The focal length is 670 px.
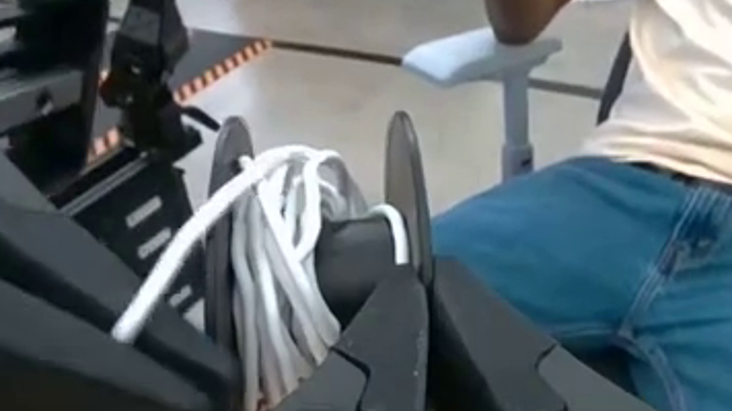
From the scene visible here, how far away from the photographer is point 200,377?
0.103 m

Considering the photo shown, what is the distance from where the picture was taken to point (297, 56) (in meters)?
2.810

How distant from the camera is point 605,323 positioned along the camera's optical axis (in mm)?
680

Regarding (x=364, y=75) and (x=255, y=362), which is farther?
(x=364, y=75)

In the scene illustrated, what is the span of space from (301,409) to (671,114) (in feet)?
2.555

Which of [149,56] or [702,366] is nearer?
[702,366]

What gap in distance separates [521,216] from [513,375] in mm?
675

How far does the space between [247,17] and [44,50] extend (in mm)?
3286

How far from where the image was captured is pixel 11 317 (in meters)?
0.089

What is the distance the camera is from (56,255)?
0.337 feet

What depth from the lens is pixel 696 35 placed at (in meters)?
0.733

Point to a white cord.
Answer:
(280, 245)

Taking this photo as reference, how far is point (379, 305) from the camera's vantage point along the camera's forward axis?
0.085 m

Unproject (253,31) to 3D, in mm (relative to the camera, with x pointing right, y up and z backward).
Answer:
(-527, 819, -3104)

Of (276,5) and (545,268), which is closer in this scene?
(545,268)

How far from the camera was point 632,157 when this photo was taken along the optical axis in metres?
0.766

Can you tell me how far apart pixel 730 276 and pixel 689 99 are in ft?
0.683

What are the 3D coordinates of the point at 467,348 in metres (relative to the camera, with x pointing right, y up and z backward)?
(0.011, -0.016, -0.075)
